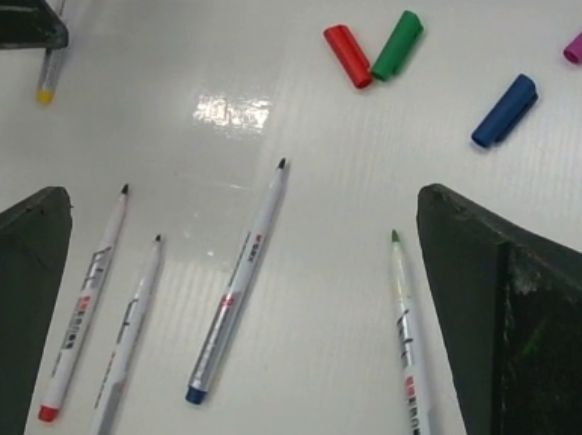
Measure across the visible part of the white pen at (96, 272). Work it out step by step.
Physical span ~ 13.4 cm
Endpoints: (46, 420), (126, 185)
Span in pixels = sqrt((126 - 46)**2 + (420 - 185)**2) = 248 px
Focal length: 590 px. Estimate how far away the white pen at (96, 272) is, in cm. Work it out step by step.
Depth = focal length * physical span / span in pixels = 590 * 13.4 / 248 = 31.9 cm
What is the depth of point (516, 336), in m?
0.096
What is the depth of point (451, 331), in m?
0.126
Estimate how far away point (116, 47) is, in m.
0.398
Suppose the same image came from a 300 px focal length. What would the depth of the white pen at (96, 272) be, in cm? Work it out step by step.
Depth = focal length * physical span / span in pixels = 300 * 13.4 / 248 = 16.2 cm
